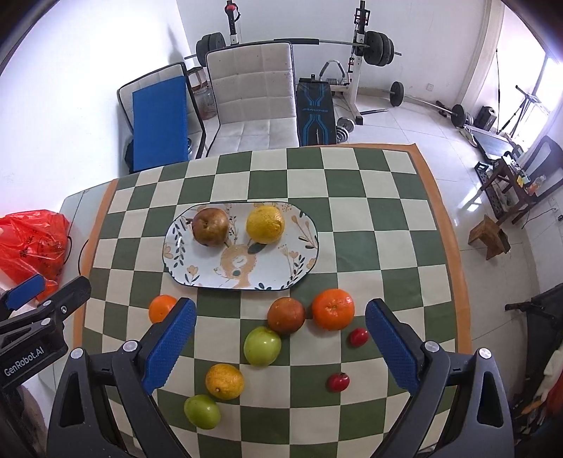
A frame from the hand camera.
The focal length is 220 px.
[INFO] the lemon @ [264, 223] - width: 5.9 cm
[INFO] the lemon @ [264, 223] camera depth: 32.8 cm
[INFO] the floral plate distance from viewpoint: 36.3 cm
